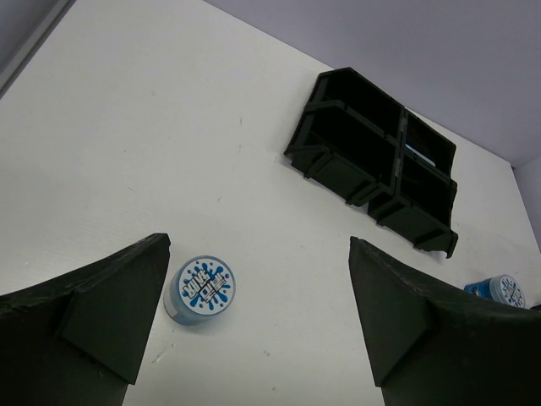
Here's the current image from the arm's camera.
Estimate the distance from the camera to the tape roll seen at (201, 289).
about 13.3 inches
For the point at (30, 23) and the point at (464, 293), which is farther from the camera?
the point at (30, 23)
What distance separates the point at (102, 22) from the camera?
about 20.4 inches
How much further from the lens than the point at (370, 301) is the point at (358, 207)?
about 18.7 inches
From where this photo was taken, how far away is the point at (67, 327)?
about 3.0 inches
